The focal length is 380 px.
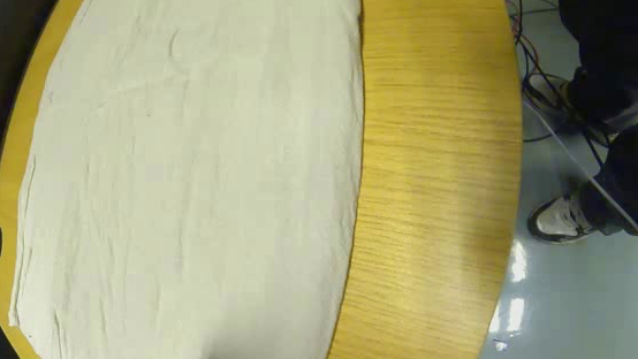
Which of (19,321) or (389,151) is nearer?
(389,151)

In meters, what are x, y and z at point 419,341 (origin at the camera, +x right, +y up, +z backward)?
(0.038, -0.061, -0.114)

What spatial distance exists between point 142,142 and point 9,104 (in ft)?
1.793

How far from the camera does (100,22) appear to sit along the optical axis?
311 millimetres

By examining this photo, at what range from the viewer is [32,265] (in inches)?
11.11

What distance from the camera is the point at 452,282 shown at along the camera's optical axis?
0.115 metres

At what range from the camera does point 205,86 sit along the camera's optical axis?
7.32 inches

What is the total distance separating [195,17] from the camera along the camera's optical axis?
8.20 inches

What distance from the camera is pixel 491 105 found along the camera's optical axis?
0.396ft

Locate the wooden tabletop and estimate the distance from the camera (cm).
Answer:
(432, 159), 12.8 cm

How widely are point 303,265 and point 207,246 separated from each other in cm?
5.1

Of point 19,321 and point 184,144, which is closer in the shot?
point 184,144

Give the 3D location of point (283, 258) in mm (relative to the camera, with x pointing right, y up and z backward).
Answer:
(-13, -35, -142)

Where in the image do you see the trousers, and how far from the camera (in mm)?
[204,159], 174 mm

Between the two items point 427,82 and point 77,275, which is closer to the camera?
point 427,82

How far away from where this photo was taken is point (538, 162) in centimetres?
77.9

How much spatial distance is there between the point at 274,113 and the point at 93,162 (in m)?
0.165

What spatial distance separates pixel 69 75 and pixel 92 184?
19.2cm

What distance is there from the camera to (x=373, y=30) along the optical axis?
0.486 ft
